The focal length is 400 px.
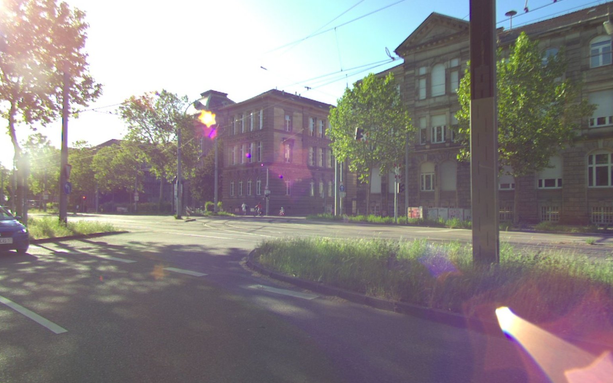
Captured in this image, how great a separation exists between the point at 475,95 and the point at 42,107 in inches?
865

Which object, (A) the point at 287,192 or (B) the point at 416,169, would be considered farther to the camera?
(A) the point at 287,192

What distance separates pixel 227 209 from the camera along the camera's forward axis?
204 ft

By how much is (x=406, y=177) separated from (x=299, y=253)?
32841 mm

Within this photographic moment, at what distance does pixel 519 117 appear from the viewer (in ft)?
78.2

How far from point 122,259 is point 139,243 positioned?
438 centimetres

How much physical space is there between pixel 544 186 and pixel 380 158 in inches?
534

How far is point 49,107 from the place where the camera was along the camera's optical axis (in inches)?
876

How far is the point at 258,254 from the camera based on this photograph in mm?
10095

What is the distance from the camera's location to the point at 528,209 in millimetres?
33057

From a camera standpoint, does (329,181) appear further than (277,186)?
Yes

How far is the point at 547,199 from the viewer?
106 ft

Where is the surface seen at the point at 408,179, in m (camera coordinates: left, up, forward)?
(-10.26, 1.16, 39.97)

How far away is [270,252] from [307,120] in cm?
5330

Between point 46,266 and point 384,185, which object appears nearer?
point 46,266

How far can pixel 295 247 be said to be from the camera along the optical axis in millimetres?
10376

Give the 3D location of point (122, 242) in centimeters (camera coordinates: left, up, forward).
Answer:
(716, -192, 1561)

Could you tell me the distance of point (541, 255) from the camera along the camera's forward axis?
6.51m

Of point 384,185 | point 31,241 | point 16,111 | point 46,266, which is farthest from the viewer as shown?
point 384,185

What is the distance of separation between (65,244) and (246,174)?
4383 cm

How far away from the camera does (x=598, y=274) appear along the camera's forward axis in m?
5.31

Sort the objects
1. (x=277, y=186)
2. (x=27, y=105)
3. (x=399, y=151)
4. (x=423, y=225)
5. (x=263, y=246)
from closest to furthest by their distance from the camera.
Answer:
1. (x=263, y=246)
2. (x=27, y=105)
3. (x=423, y=225)
4. (x=399, y=151)
5. (x=277, y=186)

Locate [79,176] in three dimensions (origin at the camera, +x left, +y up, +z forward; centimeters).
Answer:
(4158, 268, 7359)
